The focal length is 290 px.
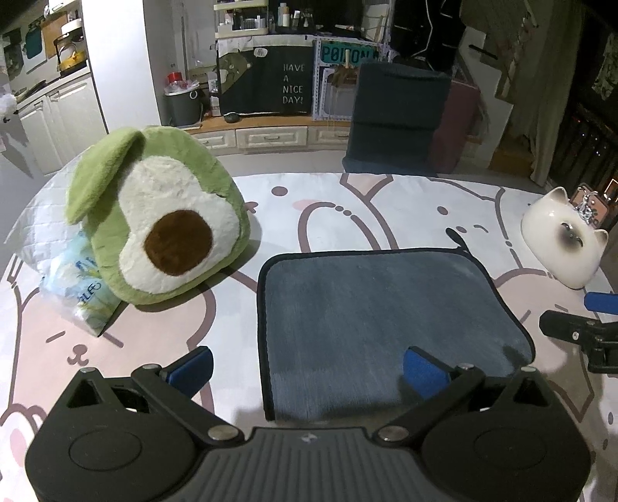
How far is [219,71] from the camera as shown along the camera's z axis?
1413mm

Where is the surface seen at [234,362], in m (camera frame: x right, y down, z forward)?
(-0.071, 0.077, 0.264)

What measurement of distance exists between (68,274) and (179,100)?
182.8 centimetres

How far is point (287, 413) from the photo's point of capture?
0.707ft

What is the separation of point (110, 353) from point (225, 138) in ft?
6.03

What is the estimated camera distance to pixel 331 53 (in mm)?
1331

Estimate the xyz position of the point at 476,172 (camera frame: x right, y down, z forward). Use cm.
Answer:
(142.5, -92.8, 201.0)

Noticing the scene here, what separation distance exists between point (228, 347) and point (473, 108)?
201.8 cm

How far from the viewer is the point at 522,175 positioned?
208.4 cm

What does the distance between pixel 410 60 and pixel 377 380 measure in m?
1.90

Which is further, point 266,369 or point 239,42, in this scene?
point 239,42

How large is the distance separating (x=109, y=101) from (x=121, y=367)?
1.99 meters

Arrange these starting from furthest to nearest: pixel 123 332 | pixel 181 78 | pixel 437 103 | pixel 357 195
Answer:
1. pixel 181 78
2. pixel 437 103
3. pixel 357 195
4. pixel 123 332

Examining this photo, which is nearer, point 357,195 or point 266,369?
point 266,369

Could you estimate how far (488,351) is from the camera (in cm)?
25.6

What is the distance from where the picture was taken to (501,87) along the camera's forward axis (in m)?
1.43

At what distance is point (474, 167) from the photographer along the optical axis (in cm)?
205.6

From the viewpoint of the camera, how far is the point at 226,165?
1.75 m

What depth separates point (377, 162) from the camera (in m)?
1.08

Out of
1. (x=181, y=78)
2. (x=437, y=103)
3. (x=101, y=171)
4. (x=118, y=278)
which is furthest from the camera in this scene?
(x=181, y=78)

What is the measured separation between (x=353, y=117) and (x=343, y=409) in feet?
3.29

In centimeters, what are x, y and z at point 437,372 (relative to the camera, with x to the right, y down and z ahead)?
(5.3, 3.7, 10.6)

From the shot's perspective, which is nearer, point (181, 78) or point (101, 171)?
point (101, 171)
